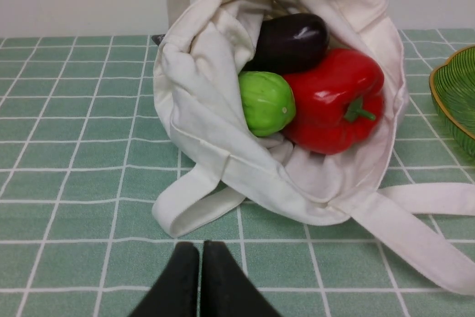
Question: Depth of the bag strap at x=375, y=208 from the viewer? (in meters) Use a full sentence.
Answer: In camera coordinates, the bag strap at x=375, y=208 has a depth of 0.270 meters.

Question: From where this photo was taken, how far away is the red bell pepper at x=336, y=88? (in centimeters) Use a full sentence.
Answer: The range from the camera to the red bell pepper at x=336, y=88 is 31.0 centimeters.

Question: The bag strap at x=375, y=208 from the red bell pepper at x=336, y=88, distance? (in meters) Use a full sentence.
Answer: As the crow flies, the bag strap at x=375, y=208 to the red bell pepper at x=336, y=88 is 0.096 meters.

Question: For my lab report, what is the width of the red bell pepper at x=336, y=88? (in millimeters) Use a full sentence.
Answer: The real-world width of the red bell pepper at x=336, y=88 is close to 76 millimeters.

